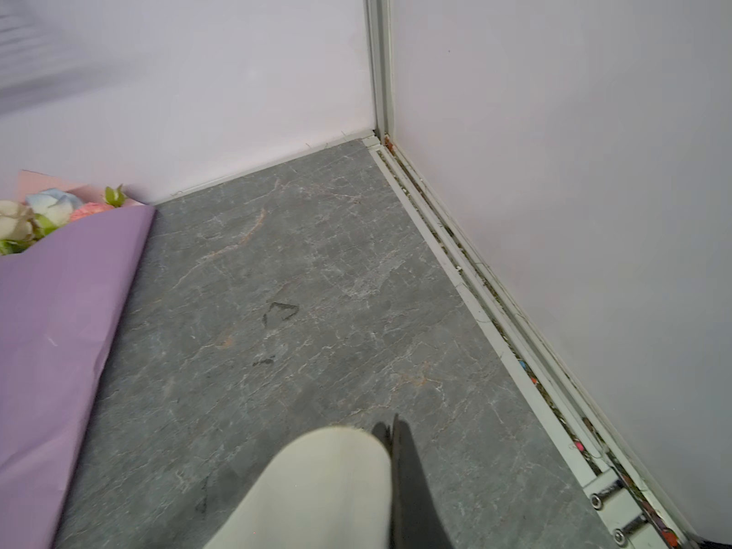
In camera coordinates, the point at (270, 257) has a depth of 19 in.
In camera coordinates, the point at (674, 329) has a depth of 10 in.
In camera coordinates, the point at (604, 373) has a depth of 13 in.
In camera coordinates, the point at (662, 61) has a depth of 7 in.
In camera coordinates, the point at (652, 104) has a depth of 8 in.
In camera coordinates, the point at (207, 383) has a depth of 16 in.
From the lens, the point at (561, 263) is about 13 in away.
